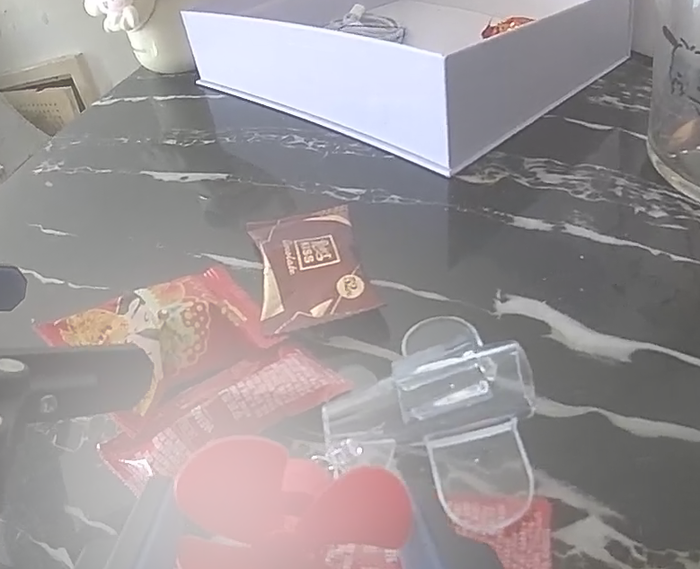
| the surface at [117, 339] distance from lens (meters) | 0.166 |
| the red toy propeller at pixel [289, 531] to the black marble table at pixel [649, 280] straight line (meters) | 0.163 |
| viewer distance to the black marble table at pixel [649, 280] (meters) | 0.190 |
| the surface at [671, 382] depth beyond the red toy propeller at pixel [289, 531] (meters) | 0.055 |
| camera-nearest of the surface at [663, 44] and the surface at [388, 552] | surface at [388, 552] |
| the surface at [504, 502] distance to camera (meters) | 0.133 |
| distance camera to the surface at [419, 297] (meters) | 0.196 |
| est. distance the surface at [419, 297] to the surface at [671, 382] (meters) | 0.094 |
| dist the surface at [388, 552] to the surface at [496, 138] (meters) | 0.208 |
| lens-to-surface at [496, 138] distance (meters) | 0.260 |
